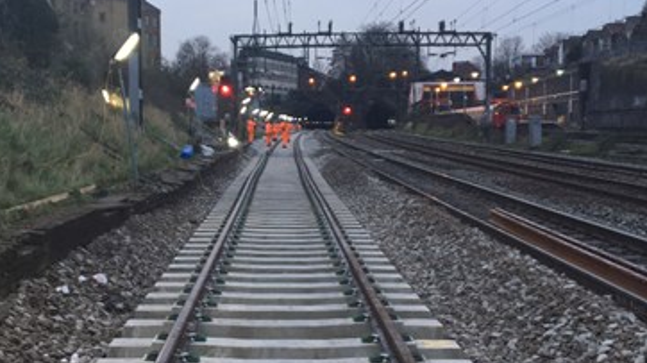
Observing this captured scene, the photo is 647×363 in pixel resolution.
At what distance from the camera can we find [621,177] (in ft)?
71.9

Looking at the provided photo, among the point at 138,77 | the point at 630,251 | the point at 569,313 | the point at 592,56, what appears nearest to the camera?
the point at 569,313

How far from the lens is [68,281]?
8.10m

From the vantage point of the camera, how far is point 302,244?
11.7 m

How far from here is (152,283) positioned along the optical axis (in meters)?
9.20

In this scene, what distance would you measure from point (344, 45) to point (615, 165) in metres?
28.1

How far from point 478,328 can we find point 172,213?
26.4 ft

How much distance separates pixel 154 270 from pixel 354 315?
11.3ft

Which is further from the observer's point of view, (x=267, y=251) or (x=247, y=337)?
(x=267, y=251)

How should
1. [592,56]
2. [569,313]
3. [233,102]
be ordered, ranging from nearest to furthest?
[569,313] → [233,102] → [592,56]

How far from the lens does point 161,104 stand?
153ft

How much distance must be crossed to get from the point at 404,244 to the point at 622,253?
3187 mm

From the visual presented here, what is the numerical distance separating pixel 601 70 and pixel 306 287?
182 ft

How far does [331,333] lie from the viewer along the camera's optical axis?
682cm

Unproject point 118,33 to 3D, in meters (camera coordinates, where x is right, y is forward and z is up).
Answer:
(-17.61, 68.59, 12.76)

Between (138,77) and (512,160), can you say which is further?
(512,160)

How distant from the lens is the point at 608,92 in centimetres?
5839

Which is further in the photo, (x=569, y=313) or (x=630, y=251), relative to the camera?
(x=630, y=251)

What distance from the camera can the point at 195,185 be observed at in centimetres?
1972

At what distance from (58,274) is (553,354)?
476 cm

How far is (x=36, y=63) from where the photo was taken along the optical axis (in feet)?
106

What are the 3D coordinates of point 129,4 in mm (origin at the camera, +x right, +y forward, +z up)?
(-5280, 21689, 4815)

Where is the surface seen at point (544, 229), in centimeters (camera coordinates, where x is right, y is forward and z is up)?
(308, 1158, -67)
